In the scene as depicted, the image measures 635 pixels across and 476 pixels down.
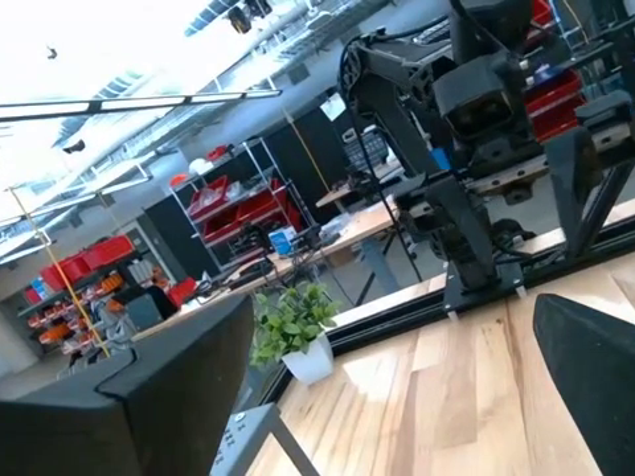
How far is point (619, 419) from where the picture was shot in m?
0.07

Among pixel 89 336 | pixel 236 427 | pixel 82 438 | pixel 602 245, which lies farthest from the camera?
pixel 89 336

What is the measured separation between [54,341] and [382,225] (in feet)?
8.90

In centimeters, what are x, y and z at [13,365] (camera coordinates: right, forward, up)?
(-300.4, 451.7, -127.4)

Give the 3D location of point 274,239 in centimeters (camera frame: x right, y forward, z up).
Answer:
(-24.3, 253.9, -1.3)

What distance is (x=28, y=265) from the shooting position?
471.0 cm

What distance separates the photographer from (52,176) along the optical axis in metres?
4.80

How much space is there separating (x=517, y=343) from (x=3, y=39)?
3965 millimetres

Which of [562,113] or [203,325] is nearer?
[203,325]

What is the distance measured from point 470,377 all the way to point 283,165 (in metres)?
4.63

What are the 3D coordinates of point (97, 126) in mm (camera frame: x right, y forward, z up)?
(-2343, 4817, 1197)

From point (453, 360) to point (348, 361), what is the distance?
0.21 meters

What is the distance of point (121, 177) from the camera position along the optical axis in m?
4.99

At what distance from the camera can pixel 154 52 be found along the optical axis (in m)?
4.24

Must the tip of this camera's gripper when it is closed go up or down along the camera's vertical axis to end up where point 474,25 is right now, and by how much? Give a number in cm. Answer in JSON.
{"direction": "up", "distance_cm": 18.4}

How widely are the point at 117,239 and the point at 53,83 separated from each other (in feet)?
5.58

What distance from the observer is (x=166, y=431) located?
0.230 ft

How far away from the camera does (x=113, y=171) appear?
195.40 inches

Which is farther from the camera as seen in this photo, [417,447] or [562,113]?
[562,113]

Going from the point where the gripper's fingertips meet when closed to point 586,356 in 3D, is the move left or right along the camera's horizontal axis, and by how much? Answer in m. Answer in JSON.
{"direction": "right", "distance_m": 0.034}

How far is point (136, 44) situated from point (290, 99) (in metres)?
1.58

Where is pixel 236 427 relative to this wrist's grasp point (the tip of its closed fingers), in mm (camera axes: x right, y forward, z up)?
(-84, 237, -131)

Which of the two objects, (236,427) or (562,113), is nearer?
(236,427)

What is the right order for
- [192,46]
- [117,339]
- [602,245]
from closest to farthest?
[602,245] → [117,339] → [192,46]

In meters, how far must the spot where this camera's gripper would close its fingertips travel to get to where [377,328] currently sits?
0.63

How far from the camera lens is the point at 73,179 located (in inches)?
191.78

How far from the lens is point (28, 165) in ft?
15.30
